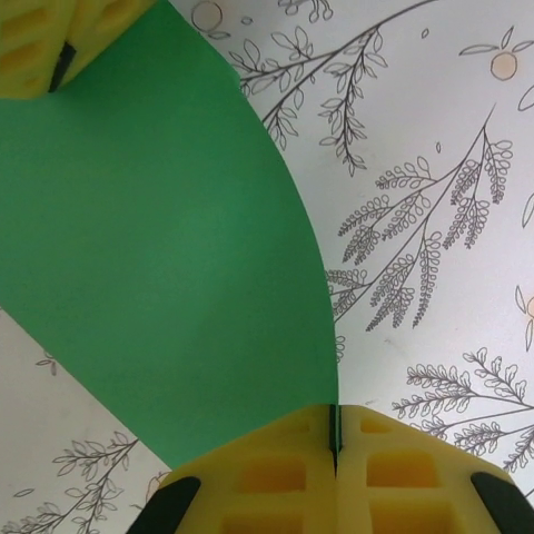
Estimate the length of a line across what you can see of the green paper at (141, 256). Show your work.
True size ≈ 9.1 cm
Edges: (17, 320), (291, 179)
Size in the image = √((291 - 17)² + (320 - 179)²) = 308 px
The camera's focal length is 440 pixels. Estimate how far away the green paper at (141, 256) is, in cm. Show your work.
Depth = focal length · true size / size in the image = 440 · 9.1 / 308 = 13.0 cm
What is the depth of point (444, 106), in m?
0.13
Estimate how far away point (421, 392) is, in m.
0.13
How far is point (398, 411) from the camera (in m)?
0.13
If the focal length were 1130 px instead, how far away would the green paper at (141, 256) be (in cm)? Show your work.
Depth = focal length · true size / size in the image = 1130 · 9.1 / 308 = 33.4 cm
